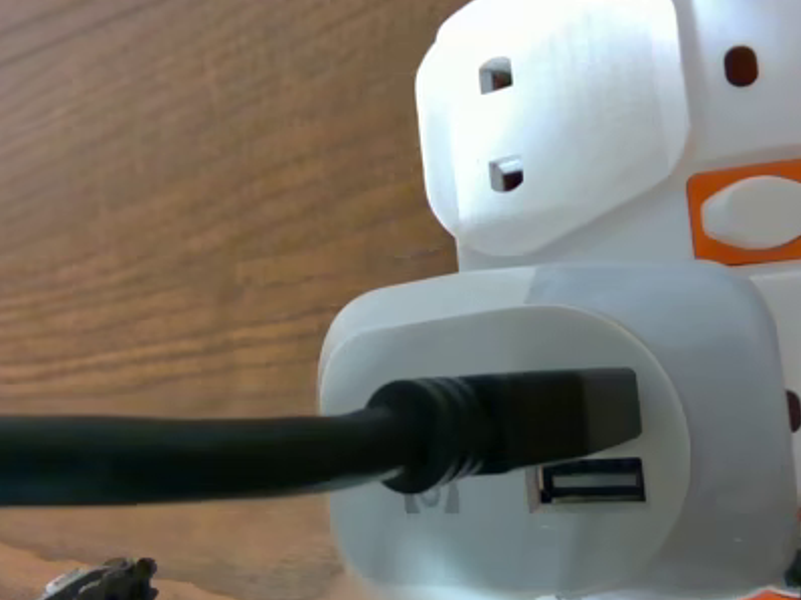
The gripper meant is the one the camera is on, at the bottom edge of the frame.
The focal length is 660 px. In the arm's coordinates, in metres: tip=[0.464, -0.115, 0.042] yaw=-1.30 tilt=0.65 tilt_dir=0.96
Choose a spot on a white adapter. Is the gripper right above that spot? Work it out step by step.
White adapter: at (488, 550)
Where the gripper would land: (451, 597)
Offset right in the image ≈ 0.009 m
Offset up in the image ≈ 0.009 m
Image right, in the arm's axes = (cos(yaw), sin(yaw)) = (cos(-1.30), sin(-1.30)) = (0.267, -0.964)
Image up, in the arm's axes = (-sin(yaw), cos(yaw)) = (0.964, 0.267)
Move = offset right × image right + offset up × image up = 0.009 × (0.267, -0.964) + 0.009 × (0.964, 0.267) = (0.011, -0.006) m
Goal = tip + move = (0.464, -0.115) + (0.011, -0.006) = (0.475, -0.121) m
Distance to move = √(0.011² + (-0.006)²) = 0.013 m
Lined up (within 0.02 m)? 0.013 < 0.02, so yes
